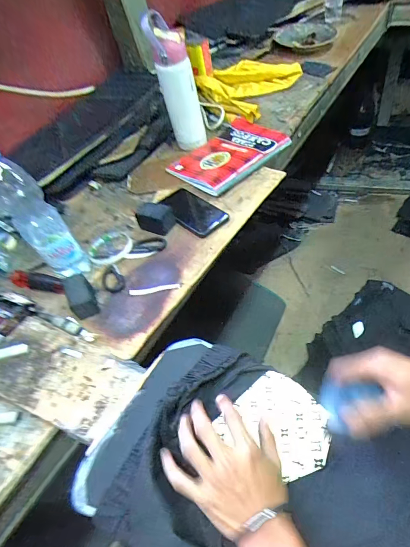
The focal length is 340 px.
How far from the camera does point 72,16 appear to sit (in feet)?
3.326

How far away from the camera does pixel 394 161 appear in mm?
1951

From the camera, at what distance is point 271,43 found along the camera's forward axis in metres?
1.213

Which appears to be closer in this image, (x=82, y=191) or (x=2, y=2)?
(x=82, y=191)

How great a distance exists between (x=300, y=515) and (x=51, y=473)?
1.324 feet

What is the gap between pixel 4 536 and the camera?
1.622 ft

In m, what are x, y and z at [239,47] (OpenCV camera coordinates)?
(0.135, -0.661, 1.204)

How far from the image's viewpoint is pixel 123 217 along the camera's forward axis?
809mm

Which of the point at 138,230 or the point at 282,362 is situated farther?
the point at 282,362

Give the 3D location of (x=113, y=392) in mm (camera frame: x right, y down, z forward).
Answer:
(-126, 182, 508)

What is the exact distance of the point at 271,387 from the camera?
1.434 ft

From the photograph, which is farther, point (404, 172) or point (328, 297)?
point (404, 172)

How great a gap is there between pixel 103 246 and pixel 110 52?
0.599m

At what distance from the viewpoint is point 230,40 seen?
120.7cm

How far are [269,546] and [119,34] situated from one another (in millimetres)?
1200

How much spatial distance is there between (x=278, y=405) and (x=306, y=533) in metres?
0.152

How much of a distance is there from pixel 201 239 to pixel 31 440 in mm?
433

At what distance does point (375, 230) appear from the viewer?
5.497 feet

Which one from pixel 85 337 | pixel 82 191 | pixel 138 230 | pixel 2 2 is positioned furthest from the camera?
pixel 2 2

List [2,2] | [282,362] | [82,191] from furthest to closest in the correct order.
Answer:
[282,362], [2,2], [82,191]

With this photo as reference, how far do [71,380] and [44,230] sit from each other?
0.256 meters

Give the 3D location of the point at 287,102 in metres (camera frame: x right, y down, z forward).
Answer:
(0.240, -0.436, 0.995)

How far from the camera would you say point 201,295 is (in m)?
1.461
